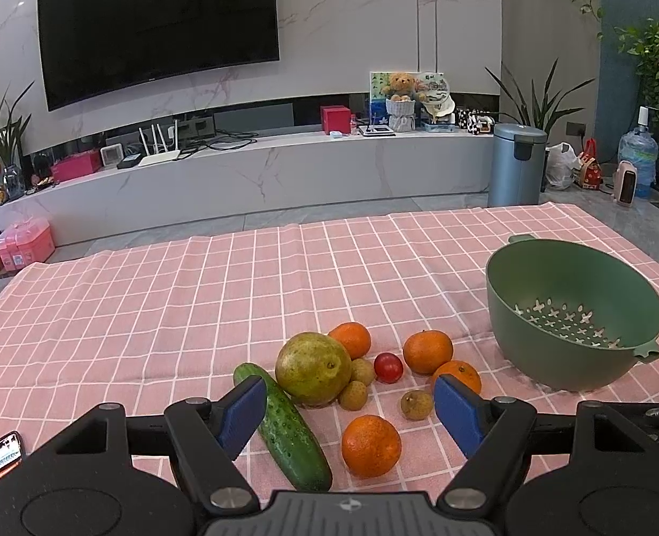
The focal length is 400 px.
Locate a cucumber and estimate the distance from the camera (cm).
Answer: <288, 433>, 27cm
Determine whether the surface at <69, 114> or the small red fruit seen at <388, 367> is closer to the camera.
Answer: The small red fruit seen at <388, 367>.
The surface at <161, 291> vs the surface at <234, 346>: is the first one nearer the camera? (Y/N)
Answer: N.
